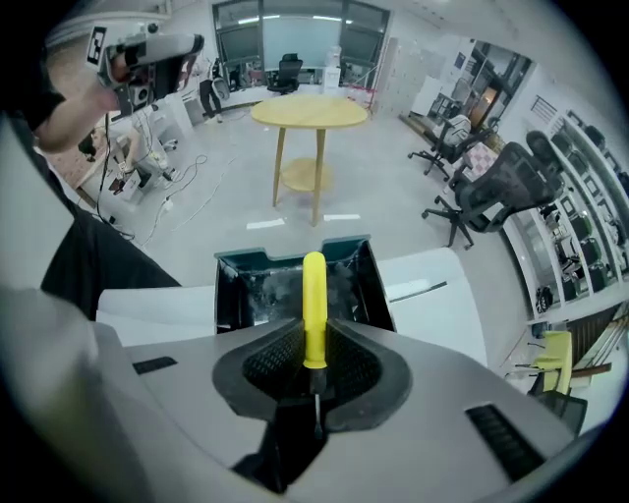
Q1. For this image, is pixel x=260, y=138 less than 90 centimetres away from the camera? Yes or no?
A1. no

Q2. If I'm looking through this camera, how far away is pixel x=249, y=241? A rough figure will do. Don't use digits.
A2. one hundred four centimetres

Q3. How much distance separates the camera from pixel x=433, y=136? A rough figure will do. Don't use digits.
A3. one hundred thirty-one centimetres

Q4. Which one is more in the foreground, pixel x=231, y=163 or pixel x=355, y=234?
A4. pixel x=355, y=234

Q5. Let me know the depth of pixel x=230, y=189. A rough figure will do. Don't use digits.
A5. one hundred twenty-six centimetres

